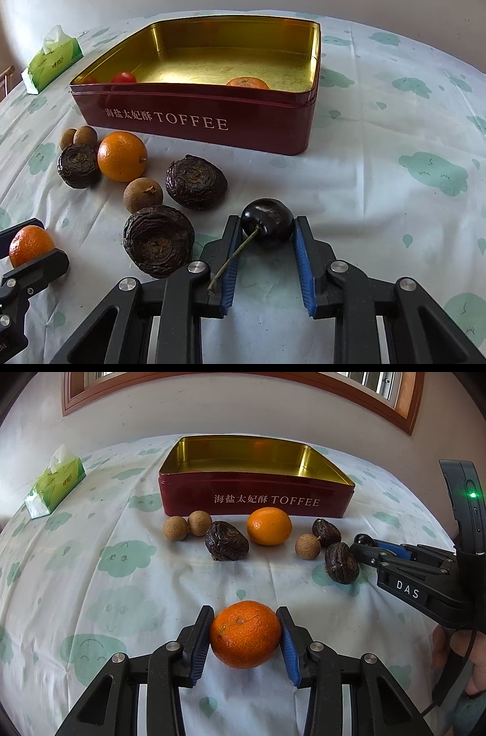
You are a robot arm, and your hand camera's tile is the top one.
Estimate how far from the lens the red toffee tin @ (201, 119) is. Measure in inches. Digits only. 6.1
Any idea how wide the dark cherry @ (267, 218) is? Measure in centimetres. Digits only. 2.7
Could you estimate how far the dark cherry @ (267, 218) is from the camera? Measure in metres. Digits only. 0.111
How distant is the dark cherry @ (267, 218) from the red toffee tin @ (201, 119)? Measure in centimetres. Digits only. 8.5
